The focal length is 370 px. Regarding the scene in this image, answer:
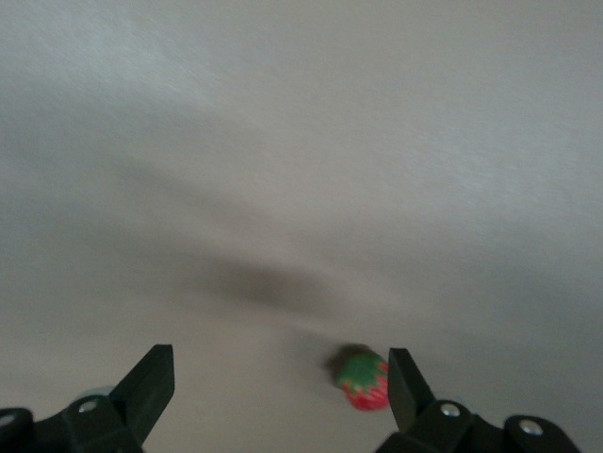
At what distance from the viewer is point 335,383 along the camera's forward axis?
227 millimetres

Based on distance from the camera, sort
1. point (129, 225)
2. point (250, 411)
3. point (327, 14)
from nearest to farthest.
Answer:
point (327, 14), point (129, 225), point (250, 411)

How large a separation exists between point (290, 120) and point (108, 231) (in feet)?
0.39

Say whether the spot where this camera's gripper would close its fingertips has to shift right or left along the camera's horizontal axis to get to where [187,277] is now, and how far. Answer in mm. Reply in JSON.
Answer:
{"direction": "left", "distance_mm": 58}

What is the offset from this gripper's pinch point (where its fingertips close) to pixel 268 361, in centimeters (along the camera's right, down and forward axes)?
(-1.2, 1.8, 5.9)

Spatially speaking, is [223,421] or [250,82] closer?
[250,82]

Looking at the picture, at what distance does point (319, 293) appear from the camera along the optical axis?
214 millimetres

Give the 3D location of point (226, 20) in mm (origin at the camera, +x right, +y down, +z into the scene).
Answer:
(-40, -107, 184)

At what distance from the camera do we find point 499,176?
0.20 metres

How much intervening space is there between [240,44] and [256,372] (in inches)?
7.34

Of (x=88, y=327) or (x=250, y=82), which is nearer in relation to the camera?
(x=250, y=82)

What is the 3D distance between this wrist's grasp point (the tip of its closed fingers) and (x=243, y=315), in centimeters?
6.0

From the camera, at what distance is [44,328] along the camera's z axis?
0.22 metres

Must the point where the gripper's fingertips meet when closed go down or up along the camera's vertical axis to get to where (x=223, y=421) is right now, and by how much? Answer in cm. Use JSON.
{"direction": "down", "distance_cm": 5.9}

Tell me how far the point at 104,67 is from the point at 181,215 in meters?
0.09

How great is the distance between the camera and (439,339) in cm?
22.2

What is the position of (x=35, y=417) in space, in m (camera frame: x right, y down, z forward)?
(-0.169, 0.117, 0.228)

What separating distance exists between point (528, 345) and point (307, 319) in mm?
138

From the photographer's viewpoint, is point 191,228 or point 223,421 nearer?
point 191,228

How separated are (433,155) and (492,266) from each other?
75 mm

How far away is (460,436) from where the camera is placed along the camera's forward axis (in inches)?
3.68

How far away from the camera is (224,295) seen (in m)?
0.21

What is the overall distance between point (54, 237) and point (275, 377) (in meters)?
0.15

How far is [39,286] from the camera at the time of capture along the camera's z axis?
0.698ft

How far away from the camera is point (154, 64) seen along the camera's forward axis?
0.19 metres

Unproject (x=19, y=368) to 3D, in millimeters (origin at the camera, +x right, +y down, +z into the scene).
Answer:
(-176, 85, 223)

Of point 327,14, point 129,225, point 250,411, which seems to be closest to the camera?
point 327,14
